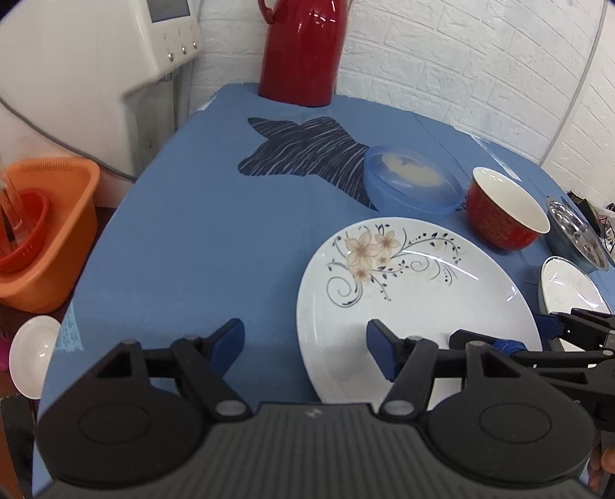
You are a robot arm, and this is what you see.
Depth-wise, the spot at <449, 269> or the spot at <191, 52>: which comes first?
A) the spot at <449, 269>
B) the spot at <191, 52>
A
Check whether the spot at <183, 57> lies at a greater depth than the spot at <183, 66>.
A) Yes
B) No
B
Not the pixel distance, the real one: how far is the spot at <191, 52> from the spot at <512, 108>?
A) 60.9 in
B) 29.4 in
B
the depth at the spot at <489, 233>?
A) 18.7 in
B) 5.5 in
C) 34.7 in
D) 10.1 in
D
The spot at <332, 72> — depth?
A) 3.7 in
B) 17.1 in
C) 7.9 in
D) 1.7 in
B
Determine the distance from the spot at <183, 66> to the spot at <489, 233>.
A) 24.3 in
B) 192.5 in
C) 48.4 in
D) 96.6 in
A
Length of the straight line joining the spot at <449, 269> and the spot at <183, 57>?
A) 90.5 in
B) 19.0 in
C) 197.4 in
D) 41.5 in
B
